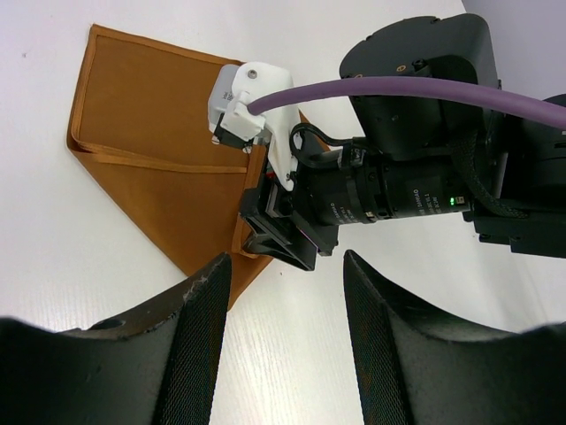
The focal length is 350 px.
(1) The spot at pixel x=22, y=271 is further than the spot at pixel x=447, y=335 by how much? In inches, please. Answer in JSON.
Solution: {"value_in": 9.7}
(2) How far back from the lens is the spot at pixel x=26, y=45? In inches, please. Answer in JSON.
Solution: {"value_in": 14.2}
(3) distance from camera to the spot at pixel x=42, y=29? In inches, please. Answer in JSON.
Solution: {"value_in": 14.6}
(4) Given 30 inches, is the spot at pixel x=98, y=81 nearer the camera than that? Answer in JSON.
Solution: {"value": true}
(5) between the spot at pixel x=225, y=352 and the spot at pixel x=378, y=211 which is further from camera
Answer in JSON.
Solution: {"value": "spot at pixel x=225, y=352"}
